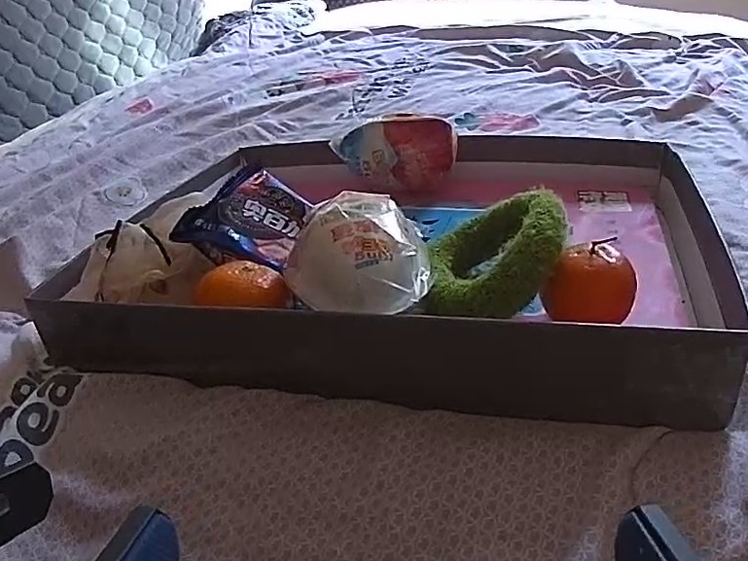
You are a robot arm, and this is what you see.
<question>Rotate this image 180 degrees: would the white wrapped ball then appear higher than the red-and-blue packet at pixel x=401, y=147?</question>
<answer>yes</answer>
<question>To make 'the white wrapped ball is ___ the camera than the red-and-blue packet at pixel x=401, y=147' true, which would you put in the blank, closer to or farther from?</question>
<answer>closer to</answer>
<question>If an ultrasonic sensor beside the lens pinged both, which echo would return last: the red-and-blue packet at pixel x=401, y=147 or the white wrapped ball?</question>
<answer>the red-and-blue packet</answer>
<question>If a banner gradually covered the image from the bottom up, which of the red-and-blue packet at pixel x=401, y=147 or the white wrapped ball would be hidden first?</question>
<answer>the white wrapped ball</answer>
